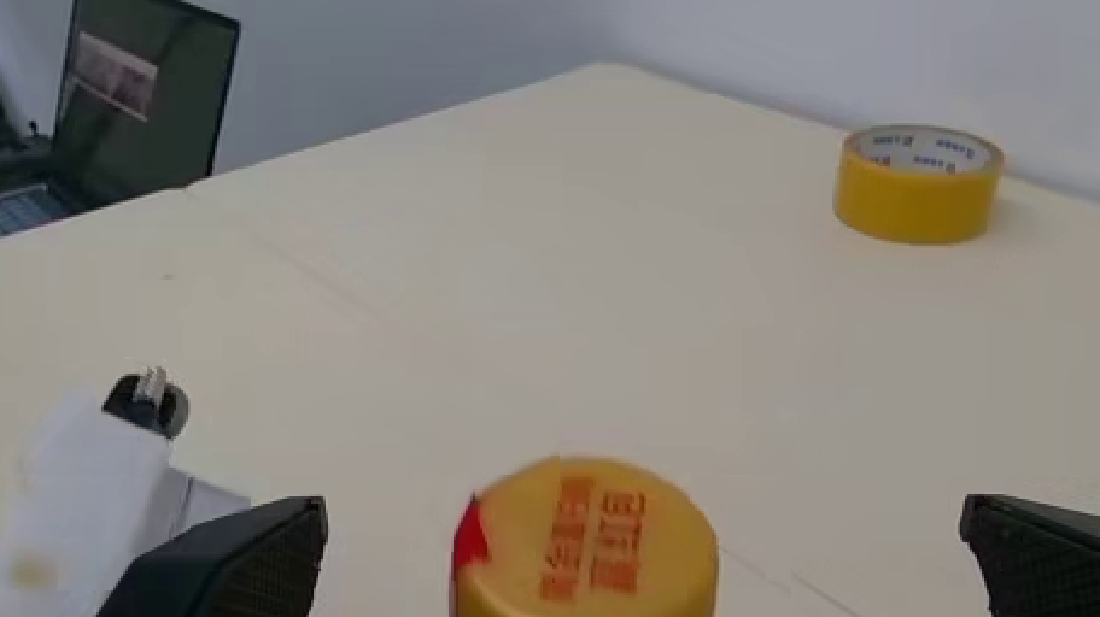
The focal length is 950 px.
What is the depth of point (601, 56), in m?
0.820
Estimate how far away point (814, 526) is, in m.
0.333
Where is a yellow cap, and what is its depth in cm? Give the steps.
Position in the image: (584, 557)
Opposite edges: (454, 602), (712, 614)
Size in the image = sqrt((712 - 454)^2 + (614 - 602)^2) = 258 px
Actual size ≈ 2.5 cm
Depth = focal length * actual size / size in the image = 950 * 2.5 / 258 = 9.2 cm
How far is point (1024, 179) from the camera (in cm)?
59.0
